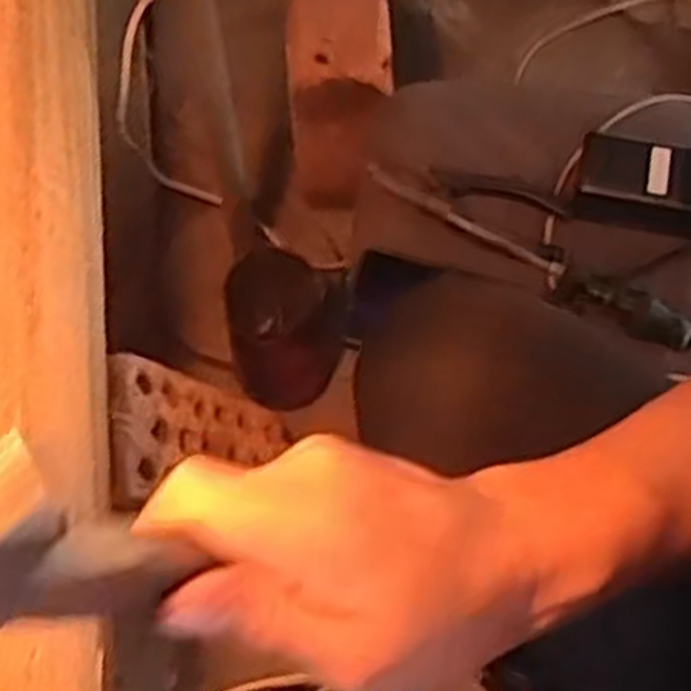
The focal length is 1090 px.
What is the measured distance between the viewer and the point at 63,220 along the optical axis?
1.791 feet

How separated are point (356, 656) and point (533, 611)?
0.067 metres

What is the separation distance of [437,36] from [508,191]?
422 millimetres

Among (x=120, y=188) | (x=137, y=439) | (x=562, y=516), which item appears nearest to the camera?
(x=562, y=516)

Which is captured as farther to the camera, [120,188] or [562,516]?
[120,188]

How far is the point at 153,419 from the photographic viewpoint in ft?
2.569

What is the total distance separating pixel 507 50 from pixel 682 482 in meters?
0.856

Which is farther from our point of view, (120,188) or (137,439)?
(120,188)

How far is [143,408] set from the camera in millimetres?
779

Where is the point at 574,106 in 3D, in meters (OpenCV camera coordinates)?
(0.183, -0.190, 0.846)

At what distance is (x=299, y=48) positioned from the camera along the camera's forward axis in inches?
34.60

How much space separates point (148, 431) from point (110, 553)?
1.583 ft

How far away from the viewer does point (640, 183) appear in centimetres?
76.7

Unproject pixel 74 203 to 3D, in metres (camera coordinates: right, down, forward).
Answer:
(-0.138, -0.073, 0.564)

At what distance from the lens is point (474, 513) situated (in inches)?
14.39

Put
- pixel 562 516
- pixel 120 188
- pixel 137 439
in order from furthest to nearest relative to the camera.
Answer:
pixel 120 188
pixel 137 439
pixel 562 516

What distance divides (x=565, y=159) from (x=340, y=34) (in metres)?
0.211

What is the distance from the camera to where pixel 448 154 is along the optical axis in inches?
32.54

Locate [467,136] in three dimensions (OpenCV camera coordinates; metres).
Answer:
(0.095, -0.163, 0.831)

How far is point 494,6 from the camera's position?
114.2 cm

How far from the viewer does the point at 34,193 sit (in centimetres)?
52.1

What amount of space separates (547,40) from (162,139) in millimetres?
416
